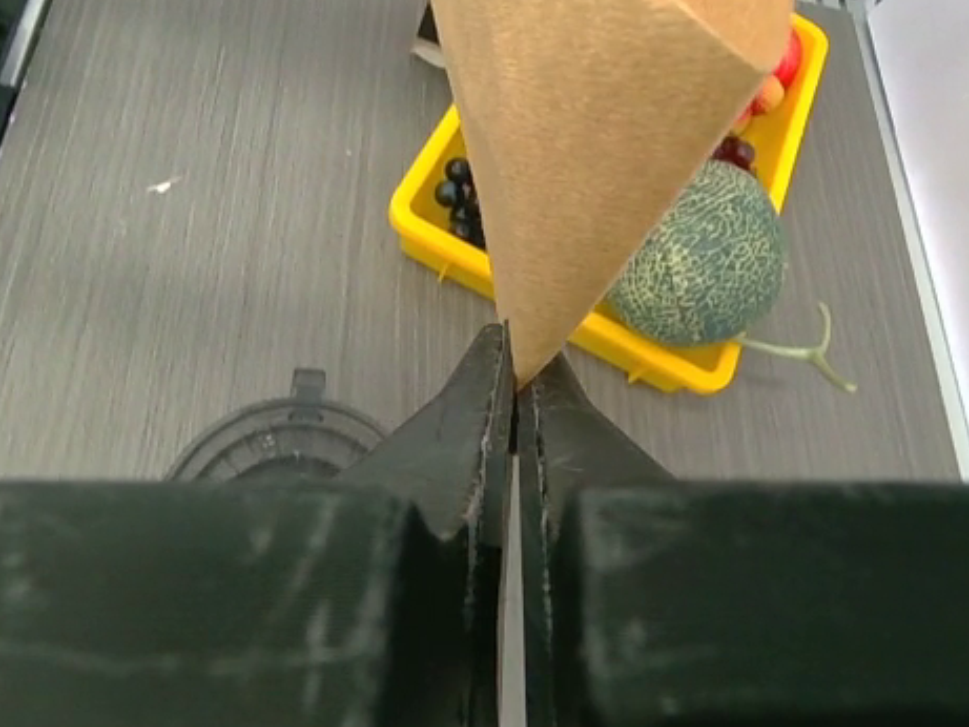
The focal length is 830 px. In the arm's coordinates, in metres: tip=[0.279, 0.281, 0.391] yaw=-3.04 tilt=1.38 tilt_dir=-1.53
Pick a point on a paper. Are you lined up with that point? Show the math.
Paper: pixel (614, 1)
Where the gripper would land, going straight down: (515, 352)
Error right in the image ≈ -0.012 m, ignoring height (the point only appears right of the landing spot because of the viewpoint)
Error up in the image ≈ 0.015 m
Image right, in the arm's axes = (cos(yaw), sin(yaw)) = (cos(-3.04), sin(-3.04)) = (-0.995, -0.101)
Image up, in the arm's axes = (-sin(yaw), cos(yaw)) = (0.101, -0.995)
Move = error right × image right + error up × image up = -0.012 × (-0.995, -0.101) + 0.015 × (0.101, -0.995) = (0.013, -0.014) m
New position = tip + move = (0.279, 0.281) + (0.013, -0.014) = (0.292, 0.267) m
Length of the move = √(0.013² + (-0.014)²) = 0.019 m
Lined up (within 0.02 m)? 0.019 < 0.02, so yes
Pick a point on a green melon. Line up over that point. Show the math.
Green melon: pixel (703, 276)
Where the gripper would land, going straight down: (515, 352)
Error right in the image ≈ 0.186 m
Error up in the image ≈ 0.157 m
Image right, in the arm's axes = (cos(yaw), sin(yaw)) = (cos(-3.04), sin(-3.04)) = (-0.995, -0.101)
Image up, in the arm's axes = (-sin(yaw), cos(yaw)) = (0.101, -0.995)
Move = error right × image right + error up × image up = 0.186 × (-0.995, -0.101) + 0.157 × (0.101, -0.995) = (-0.169, -0.175) m
New position = tip + move = (0.279, 0.281) + (-0.169, -0.175) = (0.110, 0.106) m
Length of the move = √((-0.169)² + (-0.175)²) = 0.243 m
Lined up already (within 0.02 m)? 0.243 ≥ 0.02, so no
